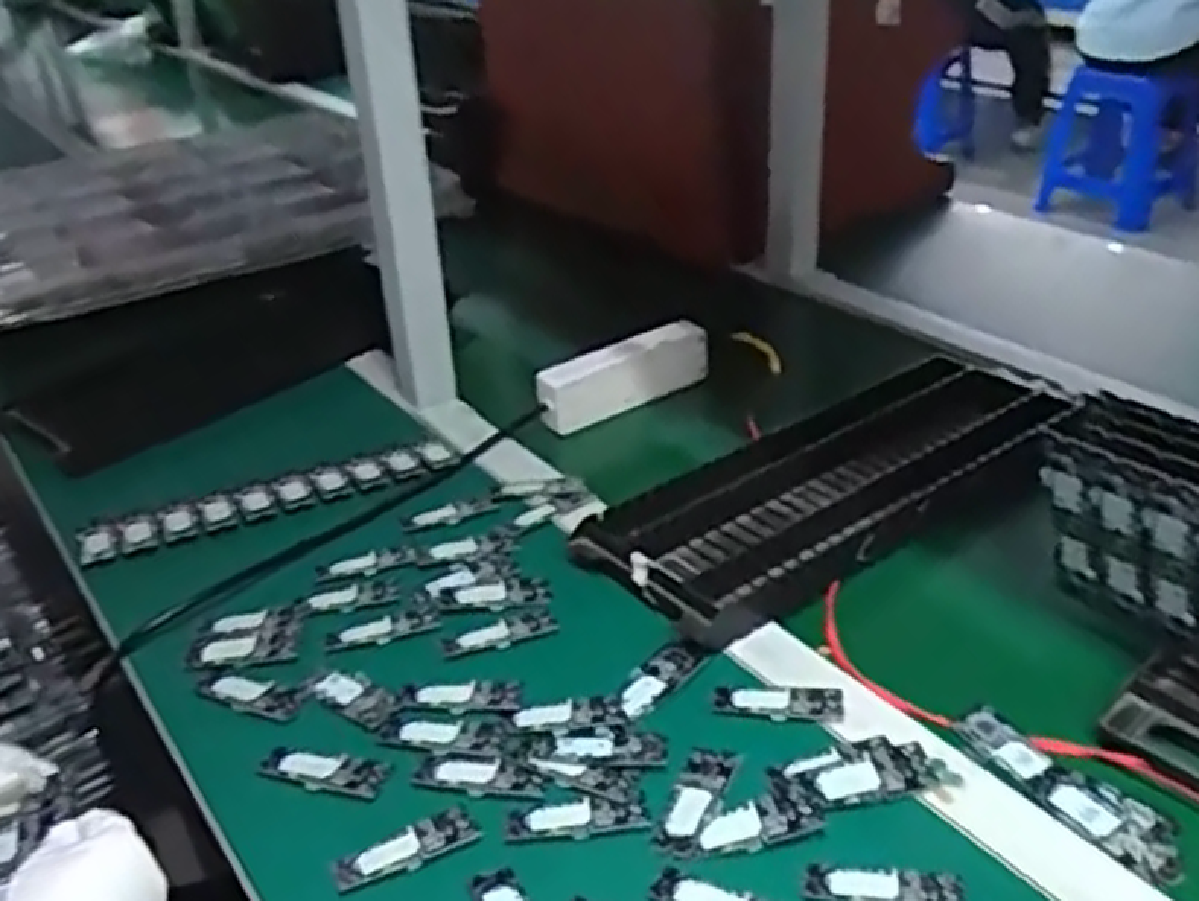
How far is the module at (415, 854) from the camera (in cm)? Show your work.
Edge pixels: (335, 884), (471, 820)
Actual size ≈ 7.5 cm
Size in the image = √((471 - 335)² + (884 - 820)²) = 150 px
Focal length ≈ 1120 px
Depth = focal length × actual size / size in the image = 1120 × 7.5 / 150 = 56.0 cm
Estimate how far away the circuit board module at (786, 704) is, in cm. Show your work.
Edge pixels: (713, 701), (844, 705)
Actual size ≈ 7.4 cm
Size in the image = √((844 - 713)² + (705 - 701)²) = 131 px
Depth = focal length × actual size / size in the image = 1120 × 7.4 / 131 = 63.3 cm
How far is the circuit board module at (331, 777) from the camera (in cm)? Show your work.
Edge pixels: (262, 762), (383, 781)
Actual size ≈ 6.7 cm
Size in the image = √((383 - 262)² + (781 - 762)²) = 122 px
Depth = focal length × actual size / size in the image = 1120 × 6.7 / 122 = 61.5 cm
